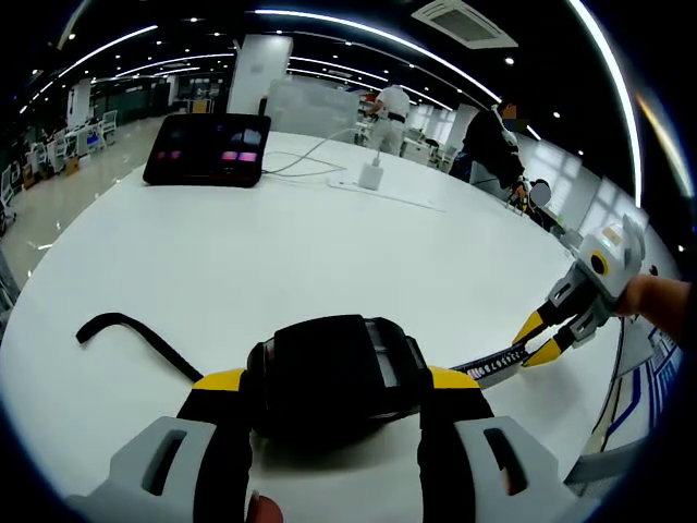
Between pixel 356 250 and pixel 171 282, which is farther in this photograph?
pixel 356 250

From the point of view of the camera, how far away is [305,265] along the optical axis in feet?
0.778

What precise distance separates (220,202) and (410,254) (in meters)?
0.284

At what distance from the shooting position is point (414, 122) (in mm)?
5439

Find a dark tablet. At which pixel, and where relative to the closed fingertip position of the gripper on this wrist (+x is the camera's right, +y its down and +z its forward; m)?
(209,148), offset (-0.237, -0.263, 0.202)

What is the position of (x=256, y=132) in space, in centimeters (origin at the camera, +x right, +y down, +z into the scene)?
(-15.4, -23.7, 34.2)

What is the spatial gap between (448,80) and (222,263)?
5.945 metres

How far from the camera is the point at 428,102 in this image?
5.044 meters

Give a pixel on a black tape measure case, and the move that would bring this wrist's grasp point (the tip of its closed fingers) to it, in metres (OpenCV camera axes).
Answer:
[332, 372], offset (-0.007, -0.022, -0.044)

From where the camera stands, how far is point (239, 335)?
0.156m

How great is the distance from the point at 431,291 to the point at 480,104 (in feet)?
19.818

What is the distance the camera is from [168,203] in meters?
0.261

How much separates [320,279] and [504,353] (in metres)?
0.206

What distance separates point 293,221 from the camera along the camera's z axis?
29.8 cm

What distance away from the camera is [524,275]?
389mm

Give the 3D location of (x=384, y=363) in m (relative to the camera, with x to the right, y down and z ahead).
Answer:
(0.016, 0.036, 0.078)

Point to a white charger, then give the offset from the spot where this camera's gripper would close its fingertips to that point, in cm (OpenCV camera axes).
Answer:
(373, 175), offset (6.0, -24.3, 33.3)

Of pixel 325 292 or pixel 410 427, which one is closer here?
pixel 410 427

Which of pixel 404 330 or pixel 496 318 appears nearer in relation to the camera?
pixel 404 330

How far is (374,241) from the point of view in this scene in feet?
1.022
